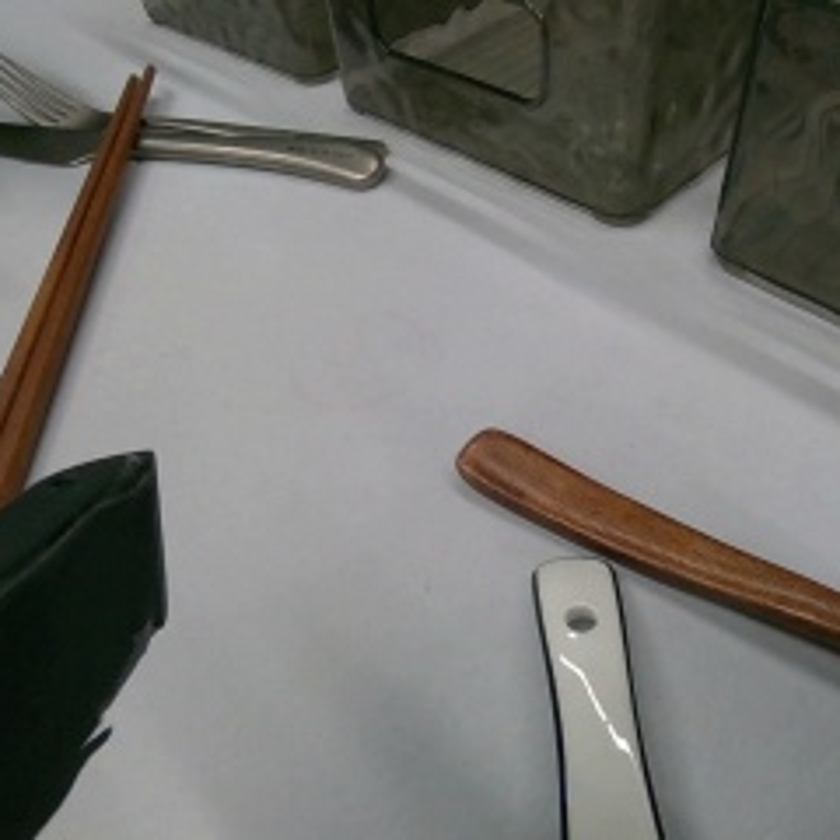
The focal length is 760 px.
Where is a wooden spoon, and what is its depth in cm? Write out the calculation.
Location: (652, 533)
Edge pixels: (713, 601), (737, 551)
Apparent size = sqrt((737 - 713)^2 + (601 - 551)^2) = 55 px
Physical size ≈ 1.2 cm
Distance = focal length * physical size / apparent size = 760 * 1.2 / 55 = 16.6 cm
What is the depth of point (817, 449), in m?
0.178
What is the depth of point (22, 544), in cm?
6.5
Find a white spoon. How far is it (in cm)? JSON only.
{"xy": [593, 698], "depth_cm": 13.4}
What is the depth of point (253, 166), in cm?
29.3
